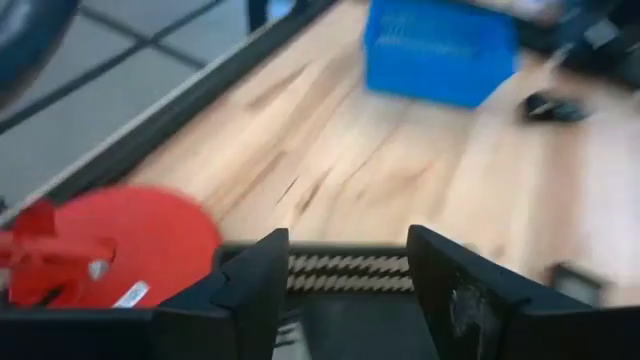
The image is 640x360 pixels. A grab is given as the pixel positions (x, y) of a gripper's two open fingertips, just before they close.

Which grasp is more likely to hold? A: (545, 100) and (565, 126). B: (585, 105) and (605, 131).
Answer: A

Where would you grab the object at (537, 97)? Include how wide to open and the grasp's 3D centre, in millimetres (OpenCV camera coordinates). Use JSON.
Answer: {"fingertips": [[523, 94], [554, 131]], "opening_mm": 60, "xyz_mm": [240, -78, 355]}

